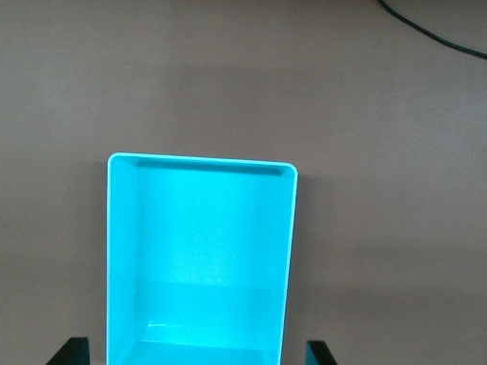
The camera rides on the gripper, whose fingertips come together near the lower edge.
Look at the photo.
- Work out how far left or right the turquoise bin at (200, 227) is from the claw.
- left: 2.4 cm
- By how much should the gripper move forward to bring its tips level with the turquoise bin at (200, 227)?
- approximately 41.0 cm
